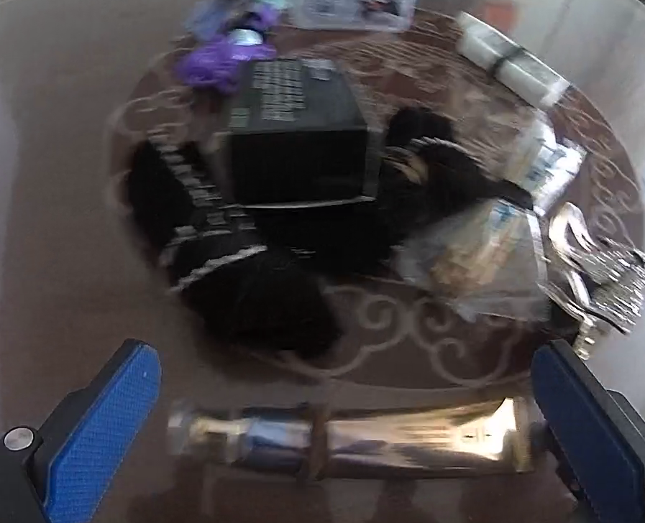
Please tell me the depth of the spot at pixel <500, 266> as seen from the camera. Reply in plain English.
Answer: From the lens, the spot at pixel <500, 266> is about 18.9 centimetres away.
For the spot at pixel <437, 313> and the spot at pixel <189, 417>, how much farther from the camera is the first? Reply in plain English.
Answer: Along the optical axis, the spot at pixel <437, 313> lies beyond the spot at pixel <189, 417> by 3.6 centimetres.
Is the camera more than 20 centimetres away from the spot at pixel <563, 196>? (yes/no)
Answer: yes
